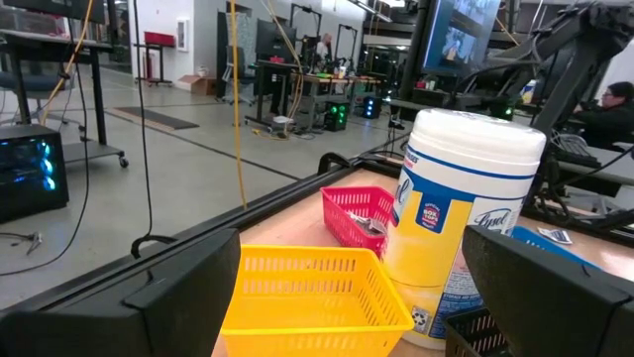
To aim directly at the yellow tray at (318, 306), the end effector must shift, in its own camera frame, down.
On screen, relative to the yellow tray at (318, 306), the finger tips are higher.
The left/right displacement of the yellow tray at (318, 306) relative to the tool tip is 0.5 inches to the left.
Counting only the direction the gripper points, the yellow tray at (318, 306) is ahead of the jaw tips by 6.6 inches.
